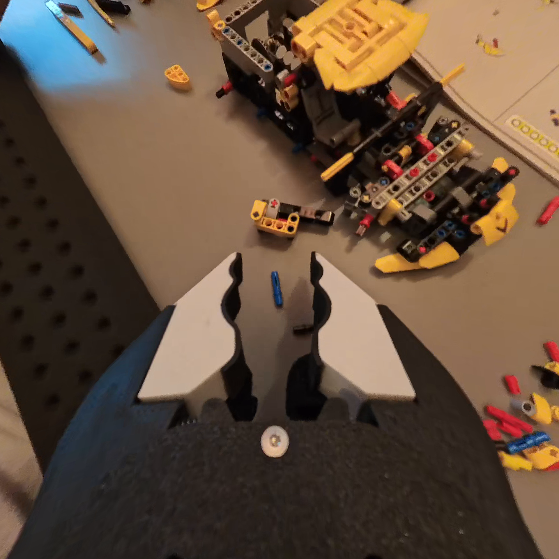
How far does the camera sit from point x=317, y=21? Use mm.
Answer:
Maybe 136 millimetres.
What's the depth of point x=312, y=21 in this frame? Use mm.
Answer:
I'd say 137 millimetres.
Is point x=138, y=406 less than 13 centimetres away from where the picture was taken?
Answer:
Yes
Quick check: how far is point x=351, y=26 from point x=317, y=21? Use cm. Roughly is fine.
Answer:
About 2 centimetres apart.
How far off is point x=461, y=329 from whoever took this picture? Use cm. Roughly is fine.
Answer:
It's 16 centimetres away.
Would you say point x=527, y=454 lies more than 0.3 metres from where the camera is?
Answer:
No
